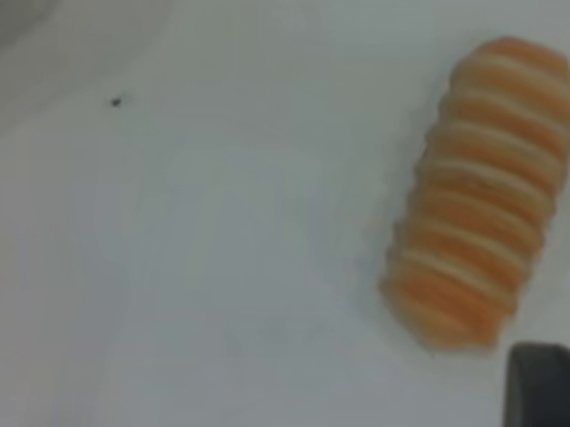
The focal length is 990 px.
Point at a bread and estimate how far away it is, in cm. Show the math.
Pixel: (485, 195)
Opposite edges: (435, 345), (532, 43)
Size in pixels = √((532 − 435)² + (345 − 43)²) = 317 px
True size ≈ 14.6 cm
Distance from the camera = focal length × true size / size in pixels = 990 × 14.6 / 317 = 45.6 cm
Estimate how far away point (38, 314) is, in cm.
45.6
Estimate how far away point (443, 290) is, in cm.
40.6
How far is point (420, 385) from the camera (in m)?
0.431
